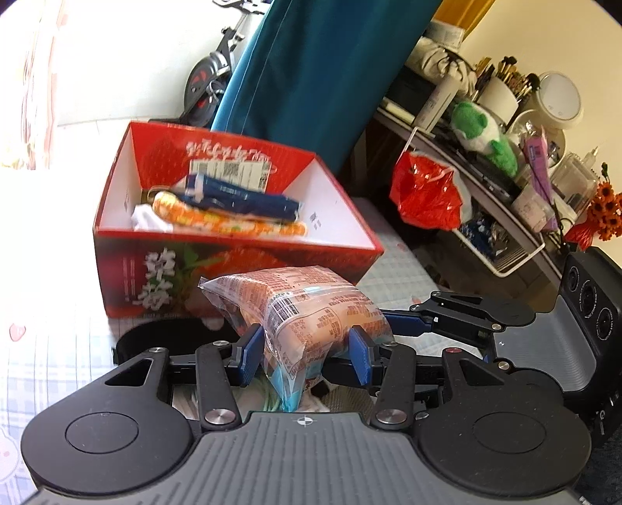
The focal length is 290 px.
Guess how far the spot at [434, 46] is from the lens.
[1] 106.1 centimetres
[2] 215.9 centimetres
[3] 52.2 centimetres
3

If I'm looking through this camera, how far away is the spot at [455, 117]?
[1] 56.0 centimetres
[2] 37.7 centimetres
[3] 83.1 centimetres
1

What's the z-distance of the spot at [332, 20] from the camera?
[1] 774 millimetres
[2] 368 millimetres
2

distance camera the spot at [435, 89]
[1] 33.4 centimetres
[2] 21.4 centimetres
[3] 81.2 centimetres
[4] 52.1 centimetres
4

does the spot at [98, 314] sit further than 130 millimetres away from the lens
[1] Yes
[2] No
1

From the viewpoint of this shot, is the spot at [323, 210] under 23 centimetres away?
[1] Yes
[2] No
2

